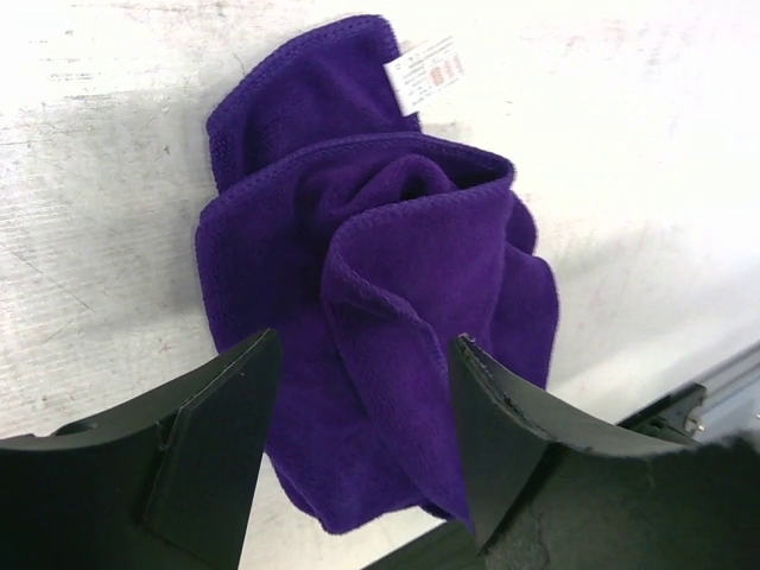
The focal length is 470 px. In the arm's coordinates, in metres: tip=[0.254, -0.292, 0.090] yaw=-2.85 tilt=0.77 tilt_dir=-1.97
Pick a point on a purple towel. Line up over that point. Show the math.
Purple towel: pixel (371, 238)
Spot straight below the gripper: (295, 294)
Offset right in the image: about 0.023 m
Offset up in the image: about 0.027 m
Image right, in the arm's axes = (cos(yaw), sin(yaw)) = (cos(-2.85), sin(-2.85)) = (-0.958, -0.287)
Image up, in the arm's axes = (-sin(yaw), cos(yaw)) = (0.287, -0.958)
Move = offset right * image right + offset up * image up = 0.023 * (-0.958, -0.287) + 0.027 * (0.287, -0.958) = (-0.014, -0.032) m
New position = tip + move = (0.254, -0.292) + (-0.014, -0.032) = (0.240, -0.324) m
Distance to move = sqrt((-0.014)^2 + (-0.032)^2) = 0.035 m
Lined up already (within 0.02 m)? 0.035 >= 0.02, so no
